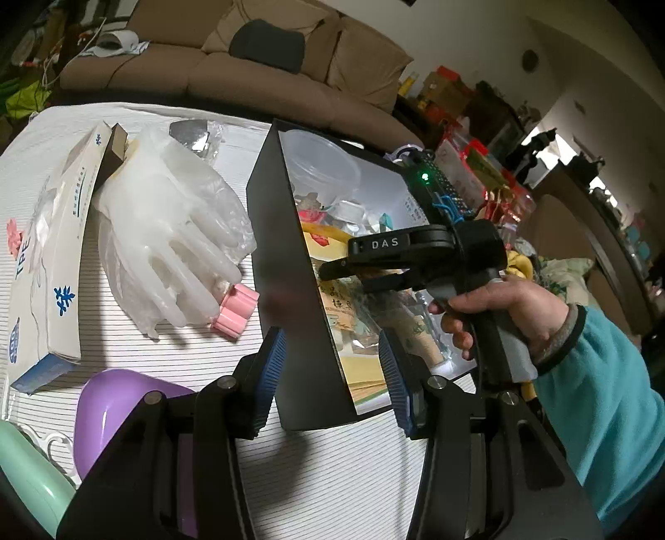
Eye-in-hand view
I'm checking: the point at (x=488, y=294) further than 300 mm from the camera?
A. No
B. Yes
A
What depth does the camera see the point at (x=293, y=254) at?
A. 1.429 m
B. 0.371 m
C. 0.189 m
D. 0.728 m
C
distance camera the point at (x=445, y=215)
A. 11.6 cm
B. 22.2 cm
B
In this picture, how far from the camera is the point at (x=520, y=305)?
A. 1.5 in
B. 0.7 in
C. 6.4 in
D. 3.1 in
C
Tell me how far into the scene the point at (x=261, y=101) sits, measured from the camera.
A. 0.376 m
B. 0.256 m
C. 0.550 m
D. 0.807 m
D
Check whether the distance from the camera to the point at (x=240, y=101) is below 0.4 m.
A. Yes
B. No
B
